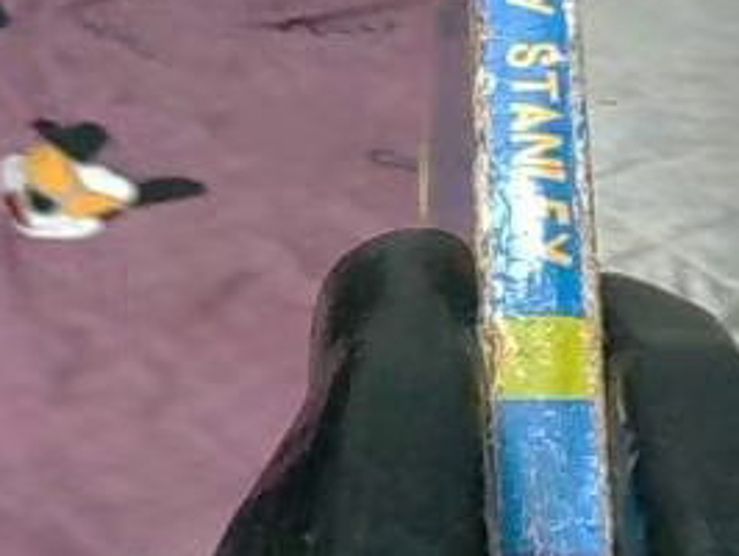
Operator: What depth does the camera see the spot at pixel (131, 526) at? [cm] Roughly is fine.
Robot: 51 cm
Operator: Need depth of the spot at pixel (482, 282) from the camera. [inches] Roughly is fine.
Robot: 3 in
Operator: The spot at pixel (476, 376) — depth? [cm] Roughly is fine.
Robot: 8 cm
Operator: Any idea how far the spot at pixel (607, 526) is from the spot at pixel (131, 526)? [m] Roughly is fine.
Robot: 0.47 m
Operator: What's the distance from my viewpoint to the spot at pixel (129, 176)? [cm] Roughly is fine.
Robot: 76 cm
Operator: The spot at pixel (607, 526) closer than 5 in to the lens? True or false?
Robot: true
